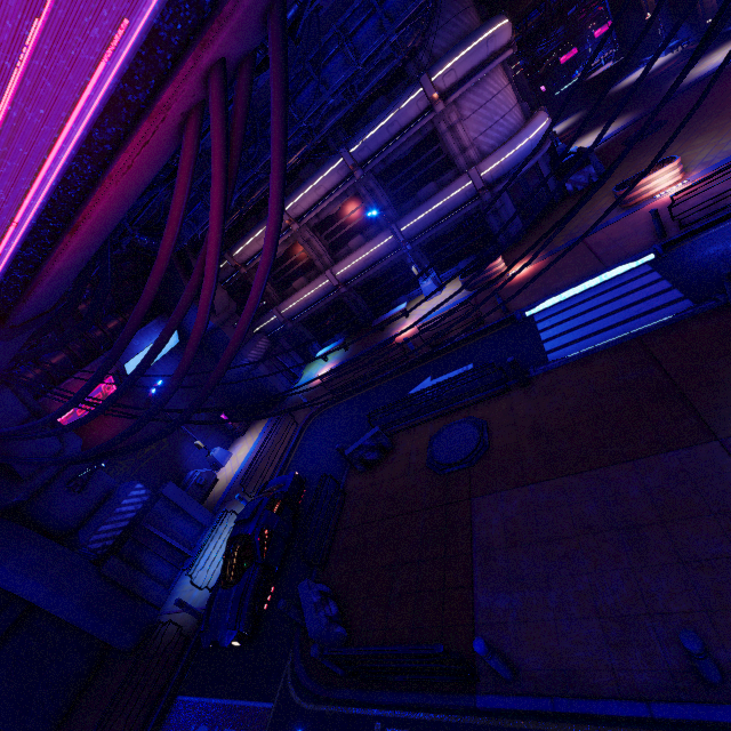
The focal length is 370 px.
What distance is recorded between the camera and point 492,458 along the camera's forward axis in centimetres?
973

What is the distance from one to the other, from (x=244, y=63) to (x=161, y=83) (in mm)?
550

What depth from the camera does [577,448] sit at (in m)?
8.44

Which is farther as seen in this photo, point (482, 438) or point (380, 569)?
point (482, 438)

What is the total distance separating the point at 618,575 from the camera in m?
6.17

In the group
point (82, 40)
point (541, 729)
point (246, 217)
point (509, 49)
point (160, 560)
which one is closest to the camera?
point (82, 40)

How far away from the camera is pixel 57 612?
1214 centimetres

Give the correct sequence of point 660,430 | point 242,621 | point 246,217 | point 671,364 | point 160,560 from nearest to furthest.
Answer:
point 660,430 → point 671,364 → point 242,621 → point 160,560 → point 246,217

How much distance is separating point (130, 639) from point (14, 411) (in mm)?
9083

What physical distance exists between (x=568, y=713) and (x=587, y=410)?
19.7 ft

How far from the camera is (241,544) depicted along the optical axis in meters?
11.3

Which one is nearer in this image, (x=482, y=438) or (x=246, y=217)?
(x=482, y=438)

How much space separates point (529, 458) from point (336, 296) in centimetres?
1761

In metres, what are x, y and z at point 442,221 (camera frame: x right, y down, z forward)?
(4.26, -7.98, 20.19)

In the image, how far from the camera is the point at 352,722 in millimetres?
7152

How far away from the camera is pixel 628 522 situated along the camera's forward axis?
6668 millimetres

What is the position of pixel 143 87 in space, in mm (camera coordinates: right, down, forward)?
(-1317, -1648, 2166)

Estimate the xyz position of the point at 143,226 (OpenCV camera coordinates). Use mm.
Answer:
(-9188, -5740, 15117)

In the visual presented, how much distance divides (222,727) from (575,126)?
146ft

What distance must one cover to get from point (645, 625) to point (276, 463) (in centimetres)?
1467

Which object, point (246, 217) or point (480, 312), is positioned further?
point (246, 217)

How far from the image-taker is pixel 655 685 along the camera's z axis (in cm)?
500

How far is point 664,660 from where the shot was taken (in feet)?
16.8
